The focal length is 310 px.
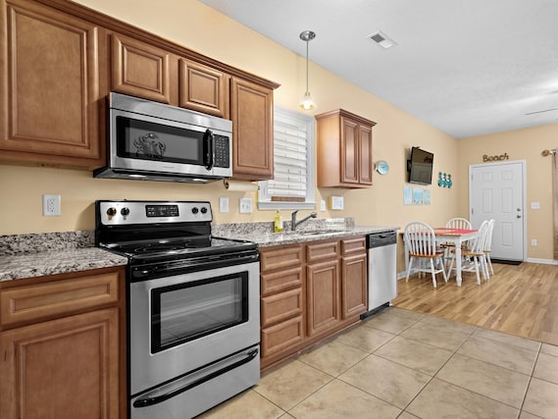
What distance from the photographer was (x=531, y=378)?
1.98 meters

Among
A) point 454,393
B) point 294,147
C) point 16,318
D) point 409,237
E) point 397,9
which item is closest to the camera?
point 16,318

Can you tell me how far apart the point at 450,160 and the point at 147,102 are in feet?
21.1

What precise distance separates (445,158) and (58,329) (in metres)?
6.78

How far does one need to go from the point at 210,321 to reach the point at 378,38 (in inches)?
111

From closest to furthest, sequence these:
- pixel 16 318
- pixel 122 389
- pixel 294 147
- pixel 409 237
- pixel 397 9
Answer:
pixel 16 318, pixel 122 389, pixel 397 9, pixel 294 147, pixel 409 237

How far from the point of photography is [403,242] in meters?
4.77

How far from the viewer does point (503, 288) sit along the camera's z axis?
406 centimetres

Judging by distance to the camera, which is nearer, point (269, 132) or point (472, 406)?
point (472, 406)

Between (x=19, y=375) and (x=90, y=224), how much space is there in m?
0.88

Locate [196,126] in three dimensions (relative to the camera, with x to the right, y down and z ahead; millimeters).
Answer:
(-531, -539, 2046)

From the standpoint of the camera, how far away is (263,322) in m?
2.08

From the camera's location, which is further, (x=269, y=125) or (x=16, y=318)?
(x=269, y=125)

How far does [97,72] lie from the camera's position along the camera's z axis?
1.71 meters

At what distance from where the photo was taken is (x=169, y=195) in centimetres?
225

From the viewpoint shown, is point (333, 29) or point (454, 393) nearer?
point (454, 393)

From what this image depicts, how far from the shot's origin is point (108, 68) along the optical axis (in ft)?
5.74

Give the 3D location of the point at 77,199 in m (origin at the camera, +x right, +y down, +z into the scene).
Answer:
(-1.18, -0.06, 1.89)

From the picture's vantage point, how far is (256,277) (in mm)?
1988

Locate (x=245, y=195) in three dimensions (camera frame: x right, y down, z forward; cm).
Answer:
(-29, -12, 272)

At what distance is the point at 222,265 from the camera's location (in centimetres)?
180

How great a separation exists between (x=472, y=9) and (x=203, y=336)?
10.2 feet

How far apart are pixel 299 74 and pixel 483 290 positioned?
140 inches
